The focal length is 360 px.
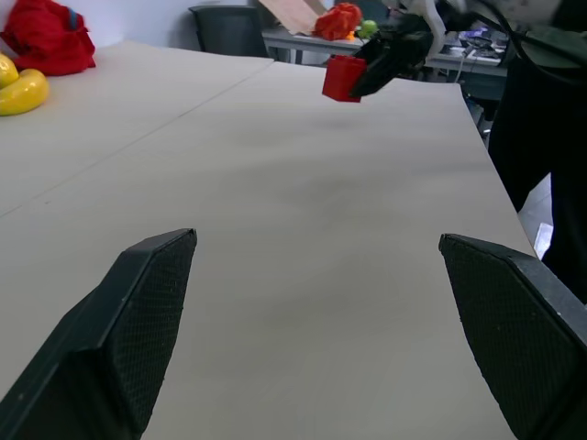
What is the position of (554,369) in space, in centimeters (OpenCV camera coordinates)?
(4.4, 2.5, 6.0)

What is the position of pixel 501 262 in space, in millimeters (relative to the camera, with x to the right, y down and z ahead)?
(43, 9, 75)

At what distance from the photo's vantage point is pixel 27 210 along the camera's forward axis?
0.946 ft

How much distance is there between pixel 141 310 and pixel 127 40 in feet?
3.259

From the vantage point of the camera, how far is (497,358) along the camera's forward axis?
74 millimetres

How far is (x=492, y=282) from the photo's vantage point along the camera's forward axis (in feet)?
0.254

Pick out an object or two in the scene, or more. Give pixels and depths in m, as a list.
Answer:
- red cube [343,76]: 0.361 m

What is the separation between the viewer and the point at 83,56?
64.0 centimetres

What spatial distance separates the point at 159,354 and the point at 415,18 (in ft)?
1.239

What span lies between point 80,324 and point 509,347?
3.11 inches

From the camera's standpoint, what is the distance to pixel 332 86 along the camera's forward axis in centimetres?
37.1

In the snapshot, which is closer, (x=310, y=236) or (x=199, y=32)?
(x=310, y=236)

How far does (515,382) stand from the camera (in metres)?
0.069

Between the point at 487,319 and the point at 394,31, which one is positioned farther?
the point at 394,31

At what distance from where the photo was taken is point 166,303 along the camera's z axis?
0.259 feet

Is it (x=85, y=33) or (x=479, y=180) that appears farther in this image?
(x=85, y=33)

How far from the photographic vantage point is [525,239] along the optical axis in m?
0.315

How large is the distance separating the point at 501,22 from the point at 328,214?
246 millimetres
